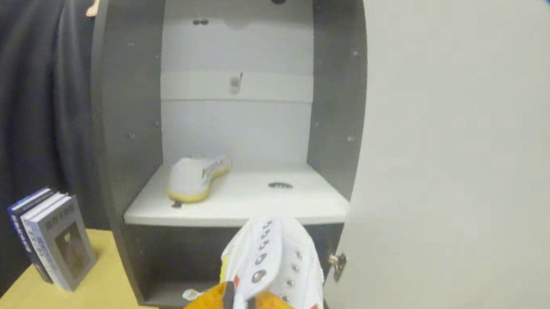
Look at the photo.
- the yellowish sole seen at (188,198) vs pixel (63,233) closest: yellowish sole seen at (188,198)
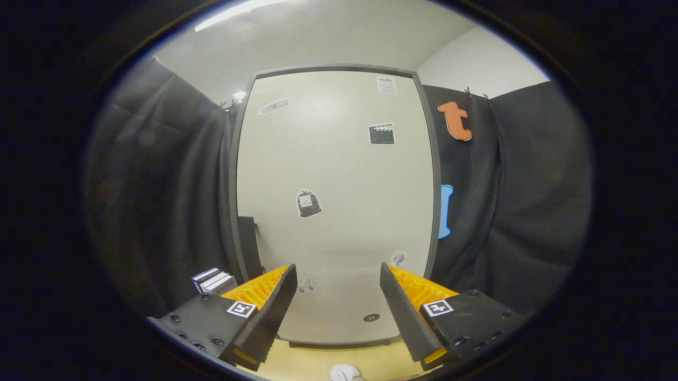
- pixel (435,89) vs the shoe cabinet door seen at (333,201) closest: shoe cabinet door seen at (333,201)
